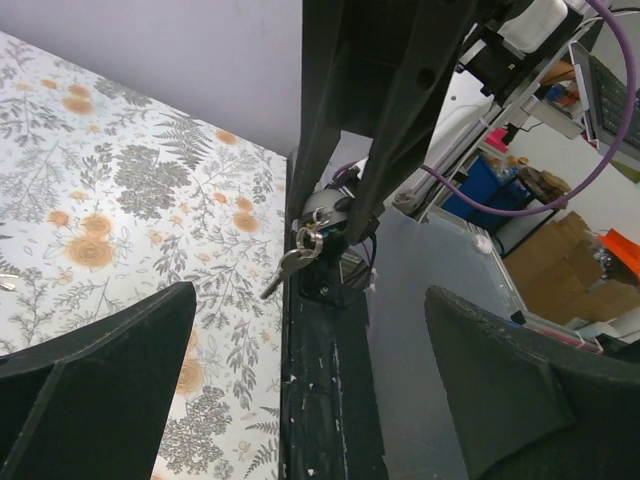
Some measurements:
### Is the gripper going to be short of the key near 296,259 even after moving 9 cm in the direction it points? Return a boolean.
False

### For this frame, decide whether the end effector is aligned with the key near 296,259 to within 4.4 cm. Return a boolean.
True

